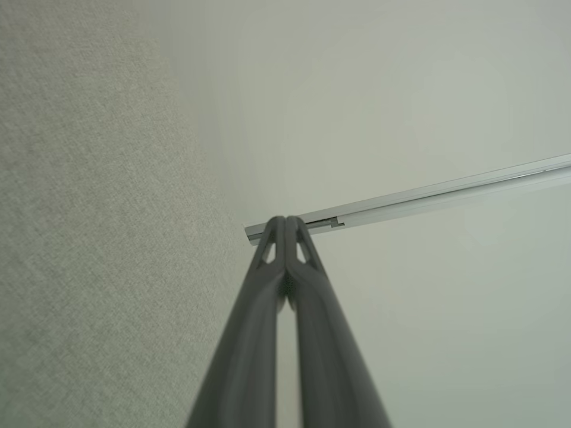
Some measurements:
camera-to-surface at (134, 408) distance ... 0.189 m
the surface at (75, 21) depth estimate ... 0.212 m
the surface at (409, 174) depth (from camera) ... 0.686 m
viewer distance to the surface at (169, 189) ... 0.277 m
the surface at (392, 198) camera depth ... 0.722 m
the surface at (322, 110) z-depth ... 0.642 m
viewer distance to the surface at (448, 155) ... 0.656 m
